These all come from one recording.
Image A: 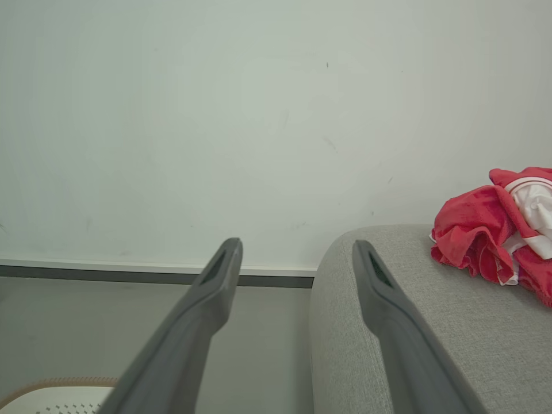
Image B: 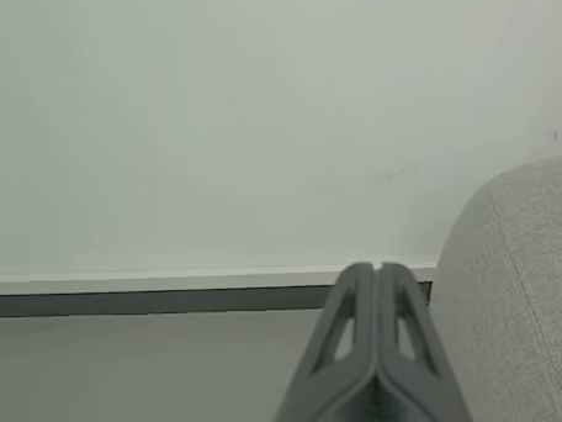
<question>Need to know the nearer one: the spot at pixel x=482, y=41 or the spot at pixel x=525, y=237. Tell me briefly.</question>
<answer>the spot at pixel x=525, y=237</answer>
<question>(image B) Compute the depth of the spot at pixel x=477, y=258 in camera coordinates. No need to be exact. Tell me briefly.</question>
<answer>Roughly 40 centimetres from the viewpoint.</answer>
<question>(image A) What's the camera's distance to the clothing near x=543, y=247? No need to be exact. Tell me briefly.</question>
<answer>26 centimetres.</answer>
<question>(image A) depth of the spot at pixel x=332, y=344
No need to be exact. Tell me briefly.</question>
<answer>33 centimetres or so.</answer>
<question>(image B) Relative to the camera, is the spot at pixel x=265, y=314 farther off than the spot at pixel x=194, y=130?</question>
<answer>yes</answer>
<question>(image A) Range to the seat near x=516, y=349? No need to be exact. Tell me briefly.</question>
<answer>22 centimetres, roughly.</answer>
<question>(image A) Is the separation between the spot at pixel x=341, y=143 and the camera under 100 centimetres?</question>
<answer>yes</answer>
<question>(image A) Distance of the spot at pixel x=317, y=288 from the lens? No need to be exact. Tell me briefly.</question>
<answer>About 47 centimetres from the camera.</answer>
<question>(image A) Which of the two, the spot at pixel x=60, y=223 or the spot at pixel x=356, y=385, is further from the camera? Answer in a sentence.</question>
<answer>The spot at pixel x=60, y=223 is the farther one.</answer>
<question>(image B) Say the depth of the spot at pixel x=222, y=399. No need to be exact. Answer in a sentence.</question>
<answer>I'd estimate 73 centimetres.</answer>
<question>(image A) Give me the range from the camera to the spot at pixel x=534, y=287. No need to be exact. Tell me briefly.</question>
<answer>25 centimetres or so.</answer>
